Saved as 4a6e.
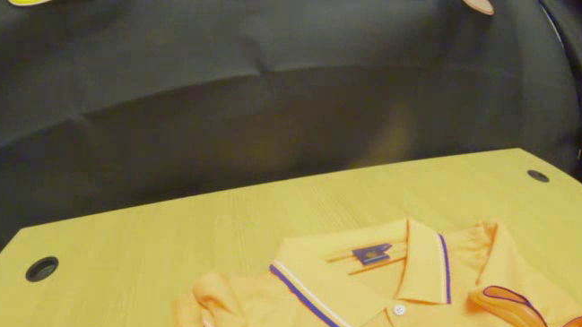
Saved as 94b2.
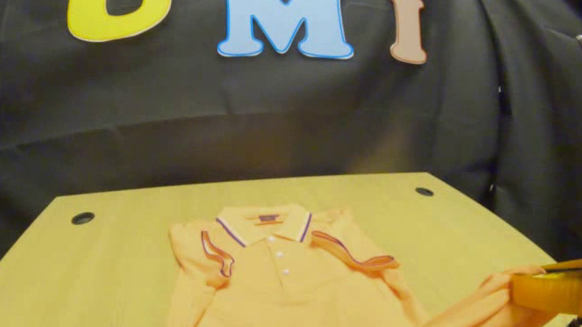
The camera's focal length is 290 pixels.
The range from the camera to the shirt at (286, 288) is 36.7 centimeters.
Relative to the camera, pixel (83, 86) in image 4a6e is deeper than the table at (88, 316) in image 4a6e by 18.9 centimeters.
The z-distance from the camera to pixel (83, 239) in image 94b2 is 43.9 centimeters.
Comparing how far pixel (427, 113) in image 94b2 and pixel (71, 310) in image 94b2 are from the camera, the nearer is pixel (71, 310) in image 94b2.
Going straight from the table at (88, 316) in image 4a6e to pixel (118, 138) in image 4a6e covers 33.1 centimeters.
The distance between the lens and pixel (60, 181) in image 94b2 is 64.4 centimeters.
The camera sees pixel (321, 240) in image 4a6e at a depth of 26.7 centimeters.
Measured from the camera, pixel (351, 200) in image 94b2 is 67.9 centimeters away.
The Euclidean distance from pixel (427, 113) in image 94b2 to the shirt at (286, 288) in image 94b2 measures 81.0 centimeters.
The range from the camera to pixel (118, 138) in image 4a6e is 41.3 centimeters.
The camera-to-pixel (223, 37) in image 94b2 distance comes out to 67.9 centimeters.
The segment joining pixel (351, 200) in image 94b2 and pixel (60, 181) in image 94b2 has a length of 81.9 centimeters.
